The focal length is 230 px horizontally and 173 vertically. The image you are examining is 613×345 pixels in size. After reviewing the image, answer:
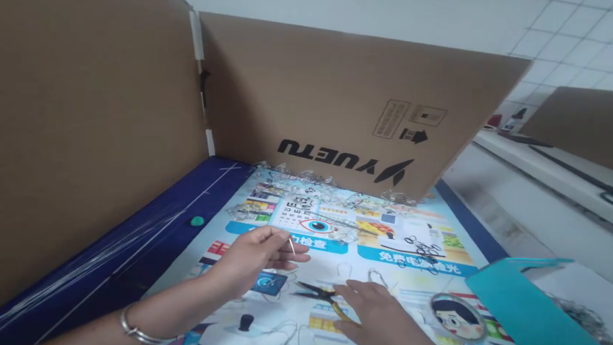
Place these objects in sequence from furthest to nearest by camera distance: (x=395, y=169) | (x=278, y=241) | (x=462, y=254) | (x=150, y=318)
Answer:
1. (x=395, y=169)
2. (x=462, y=254)
3. (x=278, y=241)
4. (x=150, y=318)

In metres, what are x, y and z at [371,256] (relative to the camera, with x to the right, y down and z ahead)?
(0.128, 0.220, 0.441)

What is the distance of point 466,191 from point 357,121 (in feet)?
2.061

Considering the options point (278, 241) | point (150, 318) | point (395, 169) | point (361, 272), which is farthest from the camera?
point (395, 169)

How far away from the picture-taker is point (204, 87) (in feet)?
2.055

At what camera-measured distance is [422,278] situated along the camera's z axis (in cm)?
40.6

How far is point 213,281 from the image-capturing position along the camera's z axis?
22.5 centimetres

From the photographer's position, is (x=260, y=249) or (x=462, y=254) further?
(x=462, y=254)

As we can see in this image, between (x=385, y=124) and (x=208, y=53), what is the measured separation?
46.4 centimetres

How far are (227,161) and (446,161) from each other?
0.610 m

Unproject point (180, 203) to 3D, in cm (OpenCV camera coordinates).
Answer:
(-28.2, 9.2, 50.8)

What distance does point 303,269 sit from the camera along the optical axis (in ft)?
1.255

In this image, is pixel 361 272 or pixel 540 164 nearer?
pixel 361 272

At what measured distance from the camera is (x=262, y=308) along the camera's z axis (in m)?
0.310

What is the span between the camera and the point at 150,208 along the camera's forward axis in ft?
1.561

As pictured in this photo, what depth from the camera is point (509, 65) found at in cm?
43.5

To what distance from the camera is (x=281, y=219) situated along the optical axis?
1.657 feet

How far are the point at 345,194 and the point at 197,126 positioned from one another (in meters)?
0.482

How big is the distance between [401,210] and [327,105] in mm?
401

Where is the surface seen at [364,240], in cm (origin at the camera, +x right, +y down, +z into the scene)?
(12.5, 19.3, 48.1)

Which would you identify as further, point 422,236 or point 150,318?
point 422,236

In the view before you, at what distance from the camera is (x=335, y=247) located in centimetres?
44.6

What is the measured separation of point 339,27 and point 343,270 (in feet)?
3.047
